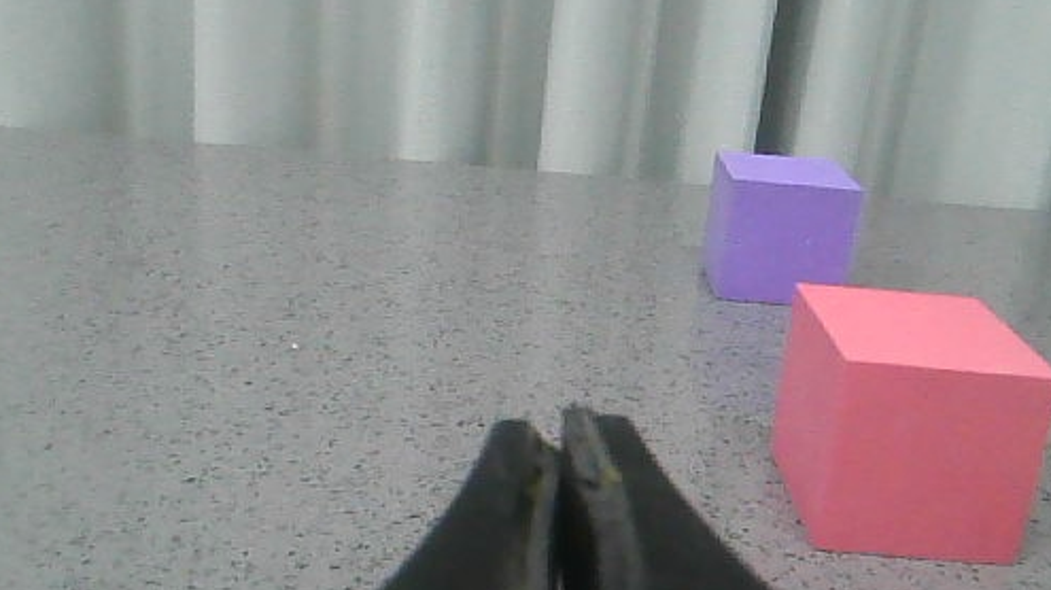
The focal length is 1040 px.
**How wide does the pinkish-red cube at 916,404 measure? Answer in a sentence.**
Edge to edge, the pinkish-red cube at 916,404 spans 0.083 meters.

